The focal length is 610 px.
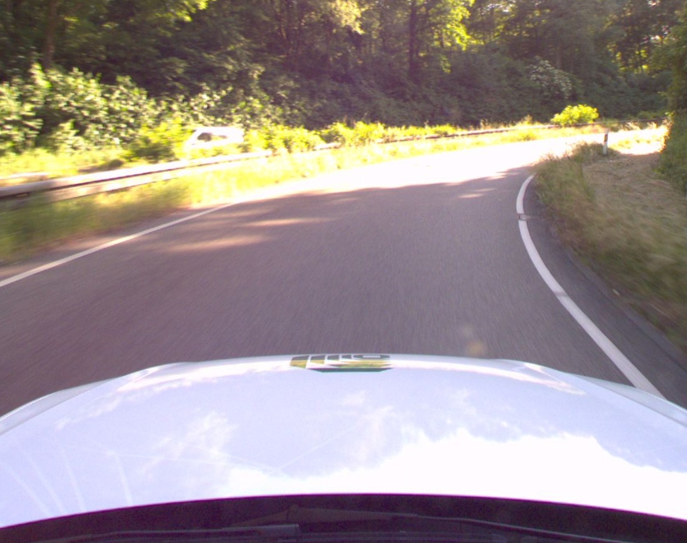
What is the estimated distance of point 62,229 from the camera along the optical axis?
7.62 m

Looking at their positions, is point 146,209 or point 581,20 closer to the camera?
point 146,209

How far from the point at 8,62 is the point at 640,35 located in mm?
72147

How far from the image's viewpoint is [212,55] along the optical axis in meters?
31.9

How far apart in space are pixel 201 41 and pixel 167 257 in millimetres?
30154

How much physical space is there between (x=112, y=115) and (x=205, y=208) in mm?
18149

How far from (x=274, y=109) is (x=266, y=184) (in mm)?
22705

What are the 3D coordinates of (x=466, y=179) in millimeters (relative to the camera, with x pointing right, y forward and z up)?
(3246, 16074, 2430)

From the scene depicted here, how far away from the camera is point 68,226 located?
25.1 feet

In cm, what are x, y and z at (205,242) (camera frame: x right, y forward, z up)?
(-174, 777, 39)

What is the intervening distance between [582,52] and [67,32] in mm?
56123

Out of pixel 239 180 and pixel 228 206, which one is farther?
pixel 239 180

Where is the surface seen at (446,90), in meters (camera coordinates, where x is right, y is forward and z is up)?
(8.82, 50.68, 15.18)

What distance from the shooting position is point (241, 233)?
27.6 ft

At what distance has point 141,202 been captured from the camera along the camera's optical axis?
991cm

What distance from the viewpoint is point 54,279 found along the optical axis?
5.92m

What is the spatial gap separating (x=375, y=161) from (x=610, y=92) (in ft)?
181

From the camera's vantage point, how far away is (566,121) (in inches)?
1622

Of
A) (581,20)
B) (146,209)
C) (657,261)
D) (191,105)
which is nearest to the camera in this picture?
(657,261)

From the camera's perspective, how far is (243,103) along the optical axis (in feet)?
105

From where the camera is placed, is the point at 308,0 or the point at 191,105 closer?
the point at 191,105

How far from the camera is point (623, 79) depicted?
2649 inches

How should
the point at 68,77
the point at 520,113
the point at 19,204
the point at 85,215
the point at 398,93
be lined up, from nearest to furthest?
the point at 19,204 < the point at 85,215 < the point at 68,77 < the point at 398,93 < the point at 520,113
